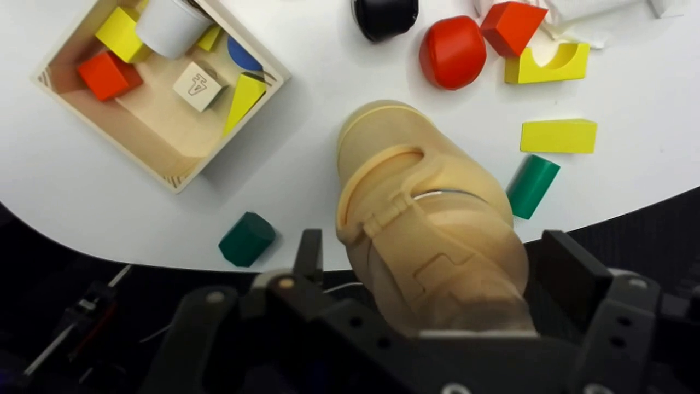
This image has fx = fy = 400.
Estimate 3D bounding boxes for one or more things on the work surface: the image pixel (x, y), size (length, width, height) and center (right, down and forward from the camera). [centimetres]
- red rounded object: [453, 55], [5.4, 4.9, 4.5], [8.4, -12.3, 34.4] cm
- yellow arch block: [570, 62], [6.5, 2.8, 3.1], [17.2, -11.9, 35.8] cm
- green cylinder block: [251, 235], [4.3, 3.7, 3.8], [-10.2, 4.0, 40.0] cm
- yellow rectangular block: [578, 136], [6.0, 2.9, 2.5], [19.9, -5.8, 38.7] cm

